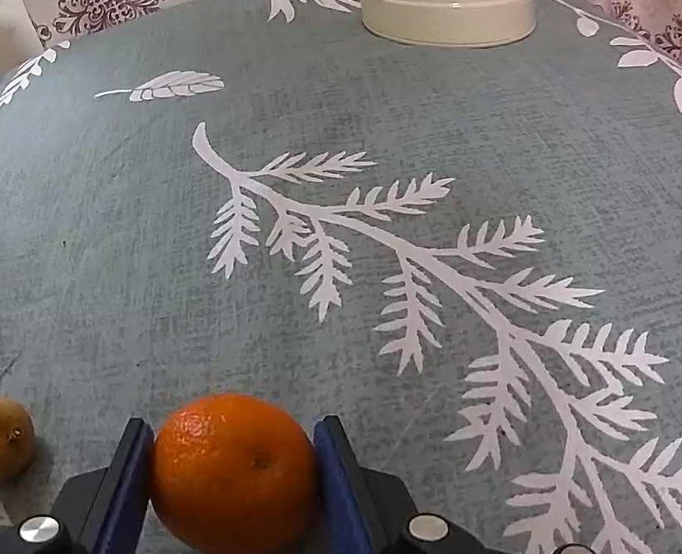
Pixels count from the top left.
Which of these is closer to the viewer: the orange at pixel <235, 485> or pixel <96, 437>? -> the orange at pixel <235, 485>
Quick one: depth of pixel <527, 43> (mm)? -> about 284 millimeters
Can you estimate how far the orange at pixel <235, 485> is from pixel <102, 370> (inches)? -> about 3.4 inches
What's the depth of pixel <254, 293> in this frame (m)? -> about 0.170 meters
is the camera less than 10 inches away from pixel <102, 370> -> yes
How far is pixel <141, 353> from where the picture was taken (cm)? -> about 15.9 centimeters
